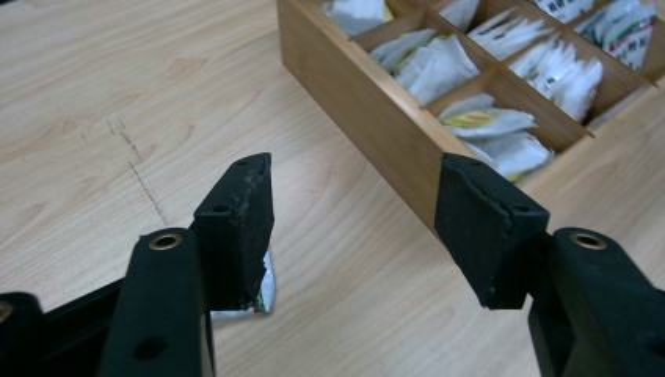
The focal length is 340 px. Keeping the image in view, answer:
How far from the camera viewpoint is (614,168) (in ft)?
0.90

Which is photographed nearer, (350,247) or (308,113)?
(350,247)

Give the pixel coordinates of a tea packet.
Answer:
[264,291]

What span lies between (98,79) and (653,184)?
470mm

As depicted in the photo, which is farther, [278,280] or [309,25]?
[309,25]

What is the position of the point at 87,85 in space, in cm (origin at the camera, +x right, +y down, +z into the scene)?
(-21.2, -8.9, 29.1)

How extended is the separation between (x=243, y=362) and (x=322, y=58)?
206 millimetres

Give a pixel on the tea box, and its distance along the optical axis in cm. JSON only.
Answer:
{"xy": [369, 110], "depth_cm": 22.9}

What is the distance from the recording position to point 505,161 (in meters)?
0.20

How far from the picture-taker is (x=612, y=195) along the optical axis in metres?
0.26

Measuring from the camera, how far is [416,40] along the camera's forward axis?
0.774 ft

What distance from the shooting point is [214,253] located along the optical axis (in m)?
0.07

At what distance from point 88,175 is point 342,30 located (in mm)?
212

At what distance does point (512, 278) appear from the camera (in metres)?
0.07

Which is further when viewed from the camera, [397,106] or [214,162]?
[214,162]

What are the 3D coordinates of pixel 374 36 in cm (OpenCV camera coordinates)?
(2.8, -10.2, 22.9)

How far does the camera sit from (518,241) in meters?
0.07

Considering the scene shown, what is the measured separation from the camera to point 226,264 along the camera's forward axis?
7.4cm

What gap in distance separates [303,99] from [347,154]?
0.07m
